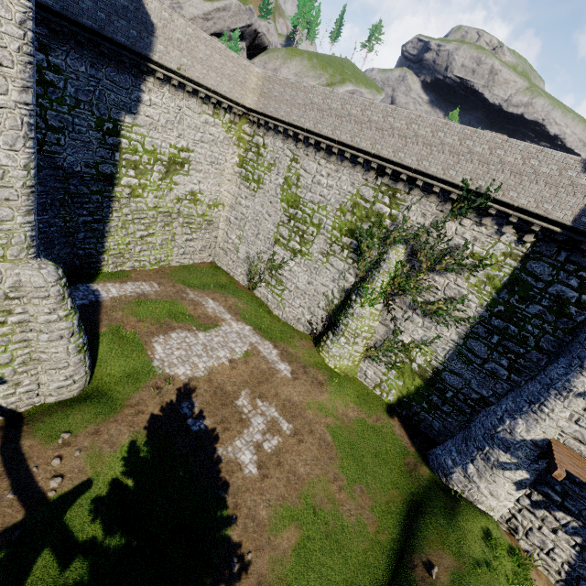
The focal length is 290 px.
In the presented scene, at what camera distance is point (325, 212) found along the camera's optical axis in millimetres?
20609

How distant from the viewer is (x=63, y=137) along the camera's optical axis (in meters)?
15.8

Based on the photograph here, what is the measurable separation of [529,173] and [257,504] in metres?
18.9

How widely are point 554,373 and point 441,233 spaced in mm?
8299

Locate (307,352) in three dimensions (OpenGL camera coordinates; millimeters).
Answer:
(1006, -4250, -20766)

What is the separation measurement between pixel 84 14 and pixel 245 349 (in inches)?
735

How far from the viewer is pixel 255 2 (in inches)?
2734

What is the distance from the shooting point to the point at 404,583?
1110cm

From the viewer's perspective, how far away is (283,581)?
1027cm

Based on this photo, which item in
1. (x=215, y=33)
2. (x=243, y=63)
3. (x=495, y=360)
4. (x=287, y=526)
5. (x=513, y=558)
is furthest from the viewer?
(x=215, y=33)

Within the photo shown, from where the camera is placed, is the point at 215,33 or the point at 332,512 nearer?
the point at 332,512

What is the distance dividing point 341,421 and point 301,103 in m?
20.8

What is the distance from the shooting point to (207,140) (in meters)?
22.0

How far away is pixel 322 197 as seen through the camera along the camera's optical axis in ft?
67.4

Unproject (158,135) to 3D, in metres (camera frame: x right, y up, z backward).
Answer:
(-8.83, 10.33, -19.28)

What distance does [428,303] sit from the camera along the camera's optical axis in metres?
17.5

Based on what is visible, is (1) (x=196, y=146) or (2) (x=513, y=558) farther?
(1) (x=196, y=146)

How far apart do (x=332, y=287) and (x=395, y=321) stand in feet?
16.0

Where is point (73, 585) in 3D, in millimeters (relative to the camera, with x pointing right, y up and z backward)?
(-6151, -8206, -8219)

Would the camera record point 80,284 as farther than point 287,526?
Yes

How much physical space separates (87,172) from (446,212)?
20.9 meters

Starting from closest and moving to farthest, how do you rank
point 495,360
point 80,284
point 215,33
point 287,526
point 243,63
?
point 287,526, point 495,360, point 80,284, point 243,63, point 215,33

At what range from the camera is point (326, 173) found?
20.1 meters
